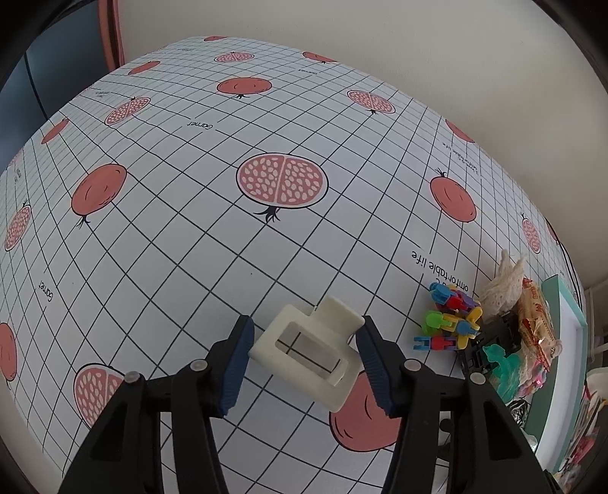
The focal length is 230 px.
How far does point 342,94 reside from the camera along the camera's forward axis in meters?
0.256

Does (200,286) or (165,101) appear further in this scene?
(165,101)

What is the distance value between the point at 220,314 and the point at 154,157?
0.159m

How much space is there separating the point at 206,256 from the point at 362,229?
0.366ft

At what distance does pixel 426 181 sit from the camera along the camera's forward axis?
0.209m

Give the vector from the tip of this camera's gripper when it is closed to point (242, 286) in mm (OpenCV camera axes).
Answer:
(-36, -19, 7)

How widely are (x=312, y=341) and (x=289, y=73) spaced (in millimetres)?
351

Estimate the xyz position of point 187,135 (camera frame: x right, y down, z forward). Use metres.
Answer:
(-0.111, -0.122, 0.182)

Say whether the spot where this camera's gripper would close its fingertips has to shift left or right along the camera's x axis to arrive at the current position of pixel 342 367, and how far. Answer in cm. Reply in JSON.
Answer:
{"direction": "right", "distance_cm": 1.9}

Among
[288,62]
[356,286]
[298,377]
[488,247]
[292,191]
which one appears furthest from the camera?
[288,62]

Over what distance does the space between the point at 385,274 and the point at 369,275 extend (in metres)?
0.012

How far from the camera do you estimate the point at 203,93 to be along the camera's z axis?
0.217 m

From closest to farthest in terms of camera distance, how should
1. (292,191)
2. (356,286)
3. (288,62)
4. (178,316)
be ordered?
1. (178,316)
2. (356,286)
3. (292,191)
4. (288,62)

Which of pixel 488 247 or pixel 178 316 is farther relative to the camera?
pixel 488 247

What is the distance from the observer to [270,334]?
0.103 m

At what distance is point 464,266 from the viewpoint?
175 mm

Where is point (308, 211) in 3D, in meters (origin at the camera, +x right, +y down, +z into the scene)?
(0.004, -0.036, 0.166)

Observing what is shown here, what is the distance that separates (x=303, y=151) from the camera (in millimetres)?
192

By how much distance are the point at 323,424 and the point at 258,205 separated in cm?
15.1

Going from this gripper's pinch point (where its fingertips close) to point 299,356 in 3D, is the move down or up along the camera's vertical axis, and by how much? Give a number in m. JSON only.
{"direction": "down", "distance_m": 0.020}

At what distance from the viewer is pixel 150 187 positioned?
6.05 inches

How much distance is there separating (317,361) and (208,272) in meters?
0.085

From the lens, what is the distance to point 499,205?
0.760ft

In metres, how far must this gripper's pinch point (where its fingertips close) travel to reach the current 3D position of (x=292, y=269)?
0.035

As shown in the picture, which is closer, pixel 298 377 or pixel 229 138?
pixel 298 377

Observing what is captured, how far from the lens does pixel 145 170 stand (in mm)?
159

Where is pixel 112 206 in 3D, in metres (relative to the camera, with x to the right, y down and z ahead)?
(-0.158, -0.045, 0.141)
